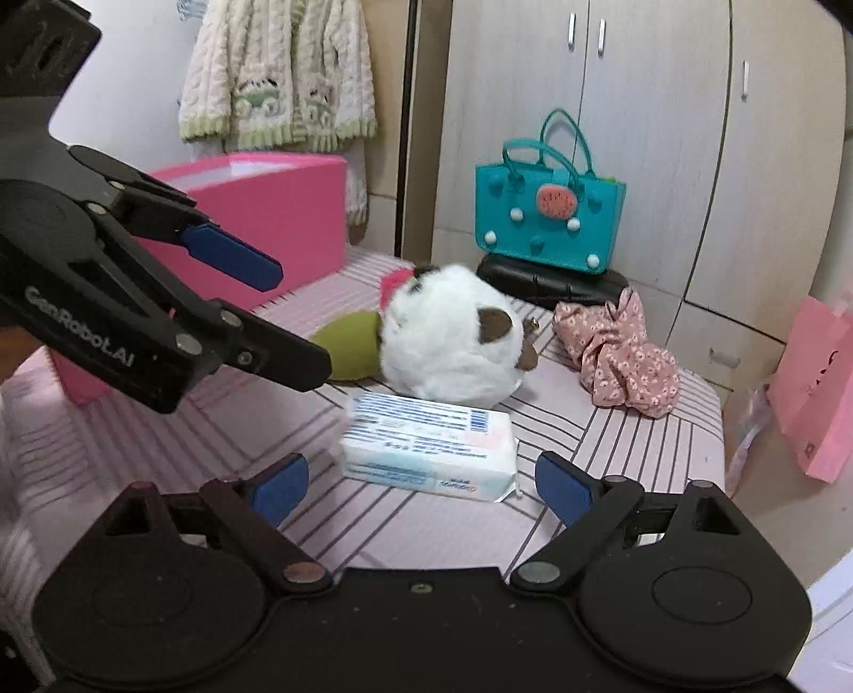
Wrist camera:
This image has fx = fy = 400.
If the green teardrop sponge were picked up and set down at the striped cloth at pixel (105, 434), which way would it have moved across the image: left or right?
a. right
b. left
b. left
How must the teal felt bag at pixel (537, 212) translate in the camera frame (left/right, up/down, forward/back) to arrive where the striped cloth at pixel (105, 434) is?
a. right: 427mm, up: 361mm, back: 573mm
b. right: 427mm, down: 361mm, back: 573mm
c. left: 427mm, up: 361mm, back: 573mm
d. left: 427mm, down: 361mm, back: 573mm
d. left: 427mm, down: 361mm, back: 573mm
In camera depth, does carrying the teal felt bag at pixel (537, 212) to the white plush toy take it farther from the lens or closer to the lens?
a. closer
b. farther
a. closer
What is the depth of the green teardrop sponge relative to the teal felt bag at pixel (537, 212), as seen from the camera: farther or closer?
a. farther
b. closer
b. closer
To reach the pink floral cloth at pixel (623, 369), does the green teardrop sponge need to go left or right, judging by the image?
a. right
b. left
a. right
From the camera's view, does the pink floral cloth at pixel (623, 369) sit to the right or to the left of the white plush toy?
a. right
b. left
a. right
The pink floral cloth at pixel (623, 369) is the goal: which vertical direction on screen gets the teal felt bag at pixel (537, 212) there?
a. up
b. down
b. down
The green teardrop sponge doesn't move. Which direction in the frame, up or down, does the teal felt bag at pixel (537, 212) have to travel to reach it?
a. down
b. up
a. down
